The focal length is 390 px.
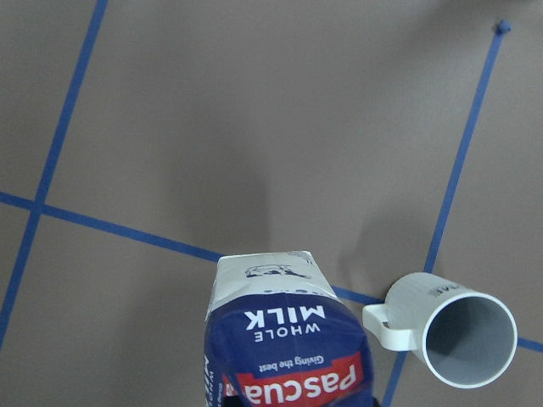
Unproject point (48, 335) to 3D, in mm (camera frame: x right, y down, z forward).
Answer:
(-221, 129, 391)

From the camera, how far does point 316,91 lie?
40.9cm

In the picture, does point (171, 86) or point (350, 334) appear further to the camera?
point (171, 86)

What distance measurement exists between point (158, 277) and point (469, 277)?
334mm

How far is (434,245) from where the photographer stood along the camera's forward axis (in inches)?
16.87

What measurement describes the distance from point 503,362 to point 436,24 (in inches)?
13.35

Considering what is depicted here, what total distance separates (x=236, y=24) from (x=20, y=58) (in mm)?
211

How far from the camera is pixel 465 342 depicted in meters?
0.39

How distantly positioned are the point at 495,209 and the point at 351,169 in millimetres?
168

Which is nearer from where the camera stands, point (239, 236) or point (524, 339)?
point (239, 236)

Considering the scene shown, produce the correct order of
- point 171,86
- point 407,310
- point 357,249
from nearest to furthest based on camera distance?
point 407,310 → point 171,86 → point 357,249

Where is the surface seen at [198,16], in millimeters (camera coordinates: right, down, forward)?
(-73, -189, 393)

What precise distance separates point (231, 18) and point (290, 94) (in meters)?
0.10

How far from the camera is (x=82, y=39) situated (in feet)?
1.26

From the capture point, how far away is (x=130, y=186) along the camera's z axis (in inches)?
15.48

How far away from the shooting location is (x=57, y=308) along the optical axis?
39.0cm

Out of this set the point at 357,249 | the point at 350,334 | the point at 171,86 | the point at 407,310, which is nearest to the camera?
the point at 350,334

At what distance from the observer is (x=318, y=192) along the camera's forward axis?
1.355 ft

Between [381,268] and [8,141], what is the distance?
1.301 feet

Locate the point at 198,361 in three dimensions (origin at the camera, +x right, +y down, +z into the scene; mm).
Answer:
(-76, 161, 407)

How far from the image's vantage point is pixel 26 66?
37.8cm

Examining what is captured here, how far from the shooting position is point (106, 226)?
1.287ft

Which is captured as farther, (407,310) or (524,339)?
(524,339)
